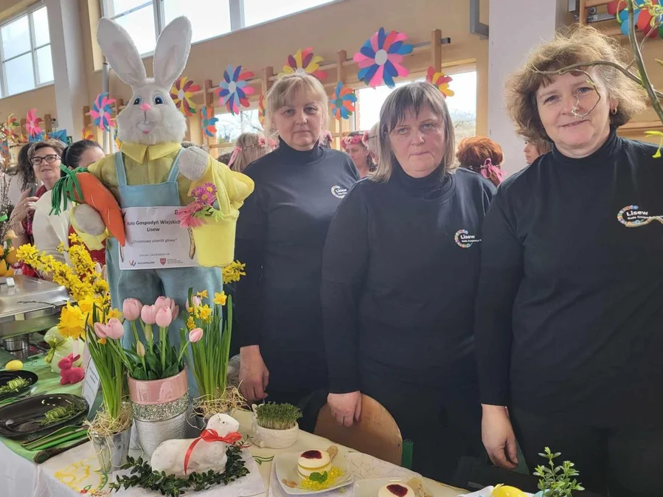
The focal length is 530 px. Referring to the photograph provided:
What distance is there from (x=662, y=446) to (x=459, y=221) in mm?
566

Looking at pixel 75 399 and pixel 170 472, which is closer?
pixel 170 472

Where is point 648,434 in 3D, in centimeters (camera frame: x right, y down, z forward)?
(58, 34, 97)

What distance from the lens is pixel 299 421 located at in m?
1.54

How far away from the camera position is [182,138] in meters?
1.23

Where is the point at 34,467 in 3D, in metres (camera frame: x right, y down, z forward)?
(-0.61, 0.45, 1.08)

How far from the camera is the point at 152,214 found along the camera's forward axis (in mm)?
1145

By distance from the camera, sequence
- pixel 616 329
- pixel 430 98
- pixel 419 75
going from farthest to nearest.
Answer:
pixel 419 75, pixel 430 98, pixel 616 329

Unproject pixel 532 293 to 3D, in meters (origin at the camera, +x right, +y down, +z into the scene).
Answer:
(0.39, 0.09, 1.04)

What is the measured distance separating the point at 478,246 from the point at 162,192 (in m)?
0.71

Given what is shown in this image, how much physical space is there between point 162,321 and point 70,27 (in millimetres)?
7183

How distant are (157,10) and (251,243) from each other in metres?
5.65

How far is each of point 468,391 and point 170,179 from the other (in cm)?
83

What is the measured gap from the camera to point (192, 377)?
1.21 m

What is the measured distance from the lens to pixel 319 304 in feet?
4.78

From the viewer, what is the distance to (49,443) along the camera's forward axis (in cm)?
115

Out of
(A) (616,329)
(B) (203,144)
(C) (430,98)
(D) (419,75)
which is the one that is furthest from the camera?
(B) (203,144)

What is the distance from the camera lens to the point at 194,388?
120cm

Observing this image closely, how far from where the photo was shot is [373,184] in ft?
4.07

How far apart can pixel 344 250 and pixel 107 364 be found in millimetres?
560

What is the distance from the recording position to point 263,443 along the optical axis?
44.6 inches

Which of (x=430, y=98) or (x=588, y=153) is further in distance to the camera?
(x=430, y=98)

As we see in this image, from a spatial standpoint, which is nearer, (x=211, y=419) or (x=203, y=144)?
(x=211, y=419)
